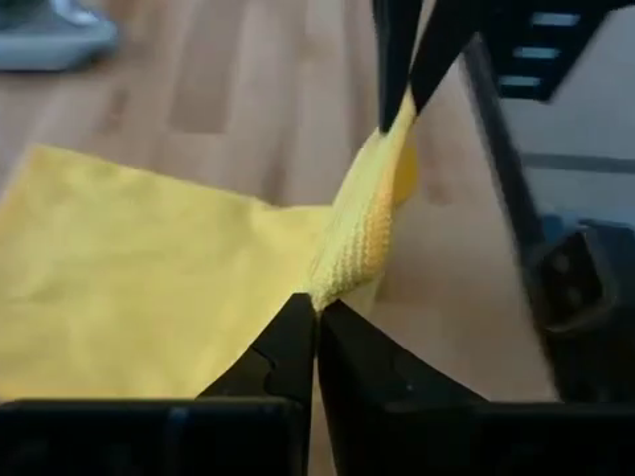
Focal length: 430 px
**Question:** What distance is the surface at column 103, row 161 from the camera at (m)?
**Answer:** 0.268

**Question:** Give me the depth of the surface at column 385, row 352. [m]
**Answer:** 0.073

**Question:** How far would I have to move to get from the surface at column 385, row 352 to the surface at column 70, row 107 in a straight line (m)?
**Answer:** 0.310

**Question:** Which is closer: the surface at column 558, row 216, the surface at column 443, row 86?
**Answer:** surface at column 558, row 216

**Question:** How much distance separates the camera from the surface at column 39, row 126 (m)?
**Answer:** 0.280

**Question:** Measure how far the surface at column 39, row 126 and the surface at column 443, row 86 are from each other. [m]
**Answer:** 0.299

